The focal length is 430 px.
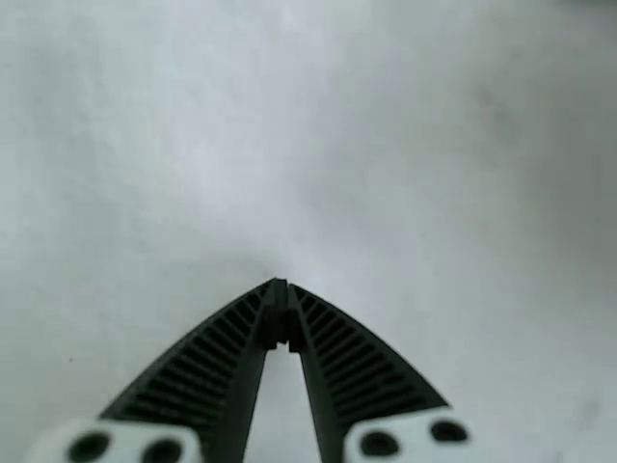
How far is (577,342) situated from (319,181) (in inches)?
3.61

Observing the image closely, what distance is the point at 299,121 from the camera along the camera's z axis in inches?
5.38

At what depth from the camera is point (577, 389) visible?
13.1 centimetres

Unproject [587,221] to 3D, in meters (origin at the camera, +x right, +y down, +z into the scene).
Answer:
(0.082, -0.003, 0.128)

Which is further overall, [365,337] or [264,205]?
[264,205]

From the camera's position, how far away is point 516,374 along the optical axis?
13.3 centimetres

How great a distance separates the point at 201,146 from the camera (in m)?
0.141

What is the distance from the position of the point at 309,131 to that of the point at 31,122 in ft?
0.312

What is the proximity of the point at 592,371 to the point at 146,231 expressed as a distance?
0.479 feet

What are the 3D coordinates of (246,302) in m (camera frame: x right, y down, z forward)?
(-0.017, 0.019, 0.118)

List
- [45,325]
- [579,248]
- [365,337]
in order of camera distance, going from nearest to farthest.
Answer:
[365,337], [579,248], [45,325]

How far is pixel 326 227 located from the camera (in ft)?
0.451

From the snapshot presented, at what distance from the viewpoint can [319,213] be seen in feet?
0.451

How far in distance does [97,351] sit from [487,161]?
14.1 centimetres

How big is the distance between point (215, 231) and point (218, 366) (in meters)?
0.056

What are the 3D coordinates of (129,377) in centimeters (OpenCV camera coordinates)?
(-6.1, 5.0, 14.9)

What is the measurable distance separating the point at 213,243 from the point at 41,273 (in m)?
0.062

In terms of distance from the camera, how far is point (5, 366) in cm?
15.5

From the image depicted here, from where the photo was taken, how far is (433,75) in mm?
131

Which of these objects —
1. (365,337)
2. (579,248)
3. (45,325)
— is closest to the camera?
(365,337)

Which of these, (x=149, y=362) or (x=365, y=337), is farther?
(x=149, y=362)

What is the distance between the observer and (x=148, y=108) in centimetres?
14.2
